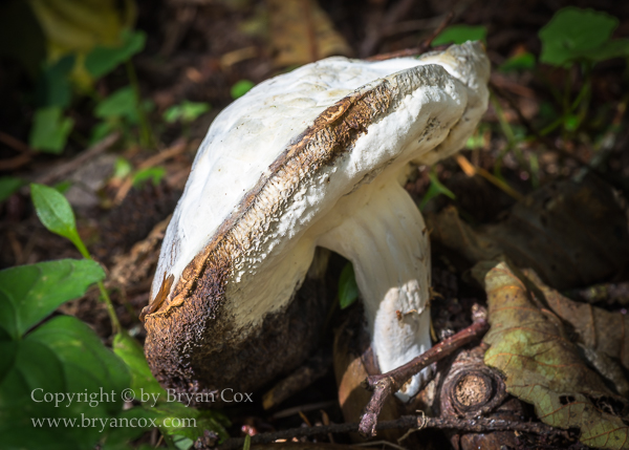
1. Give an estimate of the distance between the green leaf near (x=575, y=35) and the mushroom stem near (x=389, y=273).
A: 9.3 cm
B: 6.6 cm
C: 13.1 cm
C
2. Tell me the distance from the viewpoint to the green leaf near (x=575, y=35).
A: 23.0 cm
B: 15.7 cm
A
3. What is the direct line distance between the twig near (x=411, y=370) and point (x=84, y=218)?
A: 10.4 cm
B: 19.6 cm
B
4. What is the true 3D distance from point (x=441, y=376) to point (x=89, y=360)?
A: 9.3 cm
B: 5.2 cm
A
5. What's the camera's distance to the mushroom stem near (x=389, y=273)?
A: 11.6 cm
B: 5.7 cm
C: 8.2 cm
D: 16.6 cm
D
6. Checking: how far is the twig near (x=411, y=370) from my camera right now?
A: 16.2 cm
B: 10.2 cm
A
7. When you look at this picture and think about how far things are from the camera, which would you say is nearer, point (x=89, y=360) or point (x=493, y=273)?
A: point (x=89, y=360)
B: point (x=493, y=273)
A
